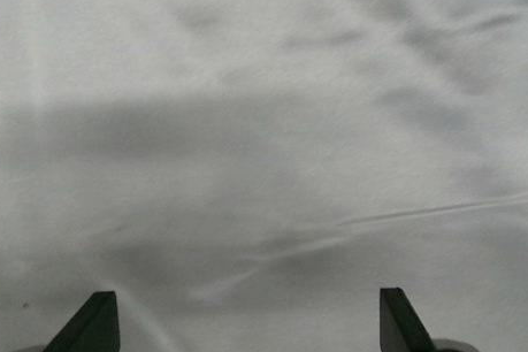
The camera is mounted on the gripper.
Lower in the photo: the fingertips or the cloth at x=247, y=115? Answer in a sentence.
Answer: In the photo, the fingertips appear lower than the cloth at x=247, y=115.
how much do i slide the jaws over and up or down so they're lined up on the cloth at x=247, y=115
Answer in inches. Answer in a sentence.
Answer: Move 0.2 inches left and 2.5 inches up to align with the cloth at x=247, y=115.
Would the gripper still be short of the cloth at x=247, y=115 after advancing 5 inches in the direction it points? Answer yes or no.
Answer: no
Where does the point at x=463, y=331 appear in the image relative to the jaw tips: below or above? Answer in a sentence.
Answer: The point at x=463, y=331 appears below the jaw tips in the image.
